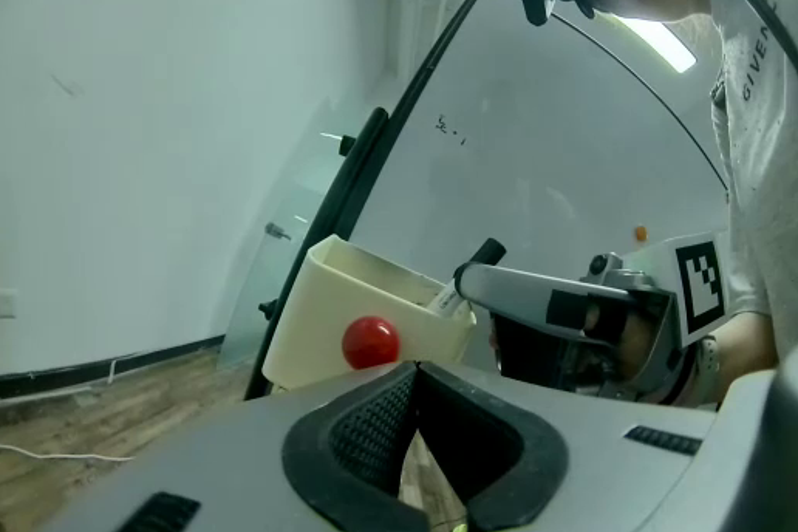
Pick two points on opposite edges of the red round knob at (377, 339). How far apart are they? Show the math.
Real span ≈ 3.1 cm
Edge pixels: (343, 347), (397, 335)
Apparent span = √((397 − 343)² + (347 − 335)²) = 55 px
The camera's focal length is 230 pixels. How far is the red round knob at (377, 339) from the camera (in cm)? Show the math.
Distance from the camera = focal length × real span / apparent span = 230 × 3.1 / 55 = 13.0 cm
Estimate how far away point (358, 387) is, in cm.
8.0
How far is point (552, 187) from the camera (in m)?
0.314
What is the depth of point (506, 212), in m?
0.292
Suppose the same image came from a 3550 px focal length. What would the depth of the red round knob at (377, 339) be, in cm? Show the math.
Distance from the camera = focal length × real span / apparent span = 3550 × 3.1 / 55 = 200.1 cm
